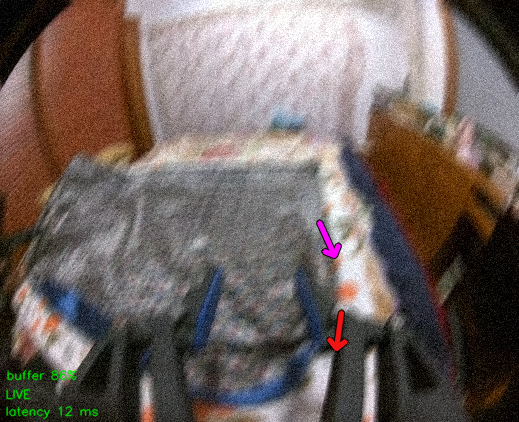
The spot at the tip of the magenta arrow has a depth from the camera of 8.2 in.
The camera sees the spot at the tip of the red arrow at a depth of 2.4 in.
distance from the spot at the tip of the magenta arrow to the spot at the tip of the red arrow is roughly 6.1 in
